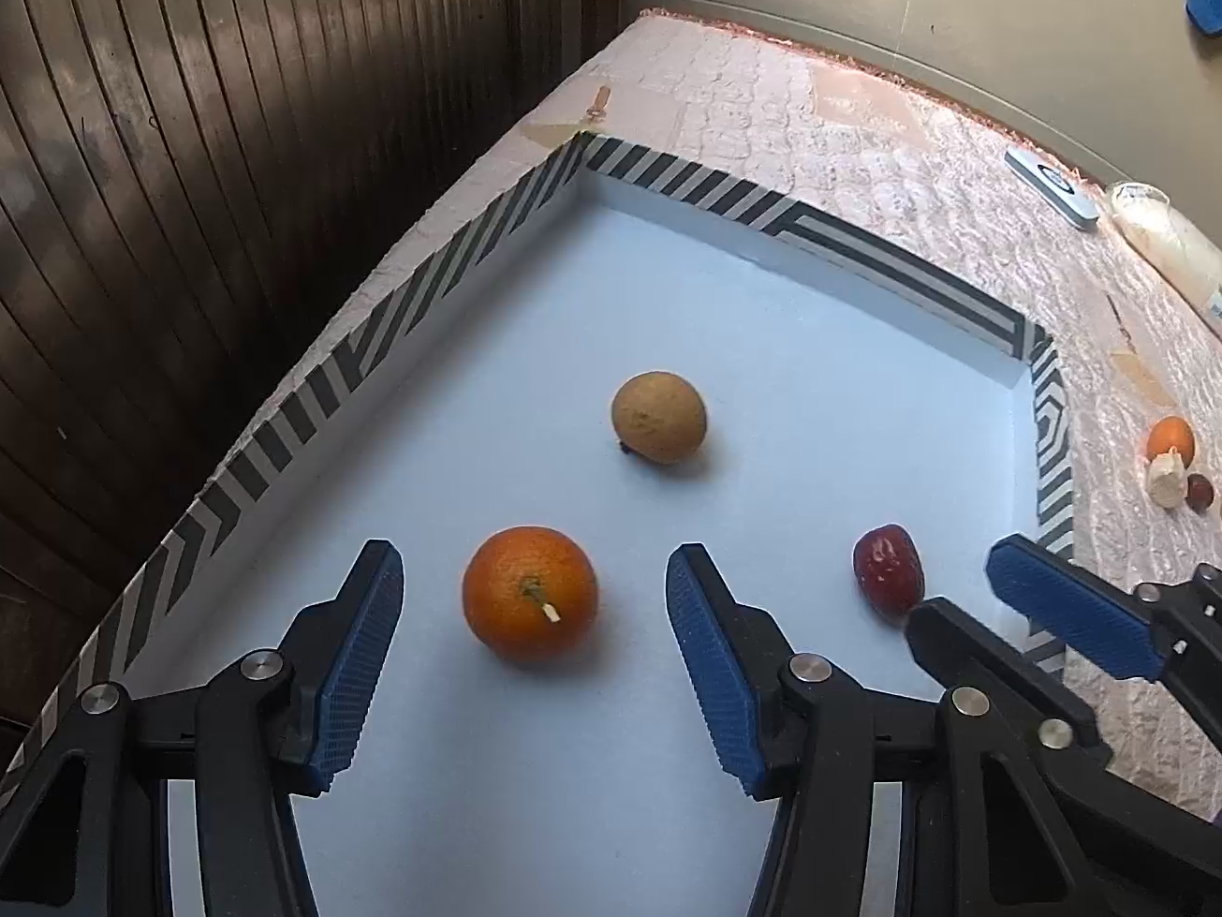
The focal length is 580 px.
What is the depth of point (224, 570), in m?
0.143
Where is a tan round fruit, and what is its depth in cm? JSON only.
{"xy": [659, 417], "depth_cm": 15.8}
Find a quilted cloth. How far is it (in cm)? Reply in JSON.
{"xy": [868, 117], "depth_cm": 34.7}
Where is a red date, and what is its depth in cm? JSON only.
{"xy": [889, 571], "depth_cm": 13.5}
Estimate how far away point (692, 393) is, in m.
0.162
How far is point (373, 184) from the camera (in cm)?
39.4
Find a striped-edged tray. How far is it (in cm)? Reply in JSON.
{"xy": [390, 332], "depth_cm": 17.4}
